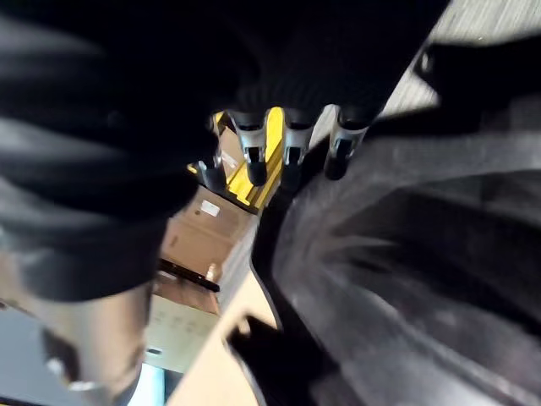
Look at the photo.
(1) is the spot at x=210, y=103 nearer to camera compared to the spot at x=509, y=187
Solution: yep
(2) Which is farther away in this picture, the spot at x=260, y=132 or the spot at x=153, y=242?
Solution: spot at x=260, y=132
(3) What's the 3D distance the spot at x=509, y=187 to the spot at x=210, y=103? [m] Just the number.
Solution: 0.11
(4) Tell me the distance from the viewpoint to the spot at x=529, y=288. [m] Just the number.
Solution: 0.08
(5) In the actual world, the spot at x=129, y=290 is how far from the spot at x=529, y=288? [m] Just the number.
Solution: 0.12
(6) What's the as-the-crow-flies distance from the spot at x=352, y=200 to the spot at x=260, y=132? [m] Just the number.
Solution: 0.07
